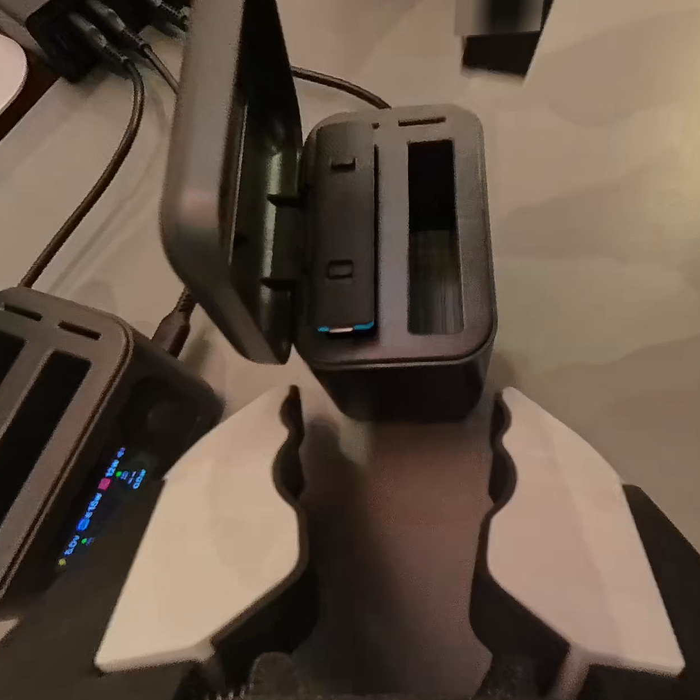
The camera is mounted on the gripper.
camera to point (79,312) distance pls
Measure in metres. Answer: 0.125m.
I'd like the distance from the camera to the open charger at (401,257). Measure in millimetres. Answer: 112mm.
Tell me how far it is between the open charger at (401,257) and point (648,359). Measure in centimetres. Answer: 9.2cm.
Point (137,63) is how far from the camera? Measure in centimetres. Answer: 24.6cm.
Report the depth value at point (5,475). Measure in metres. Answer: 0.115m.
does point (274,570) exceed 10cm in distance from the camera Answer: No.
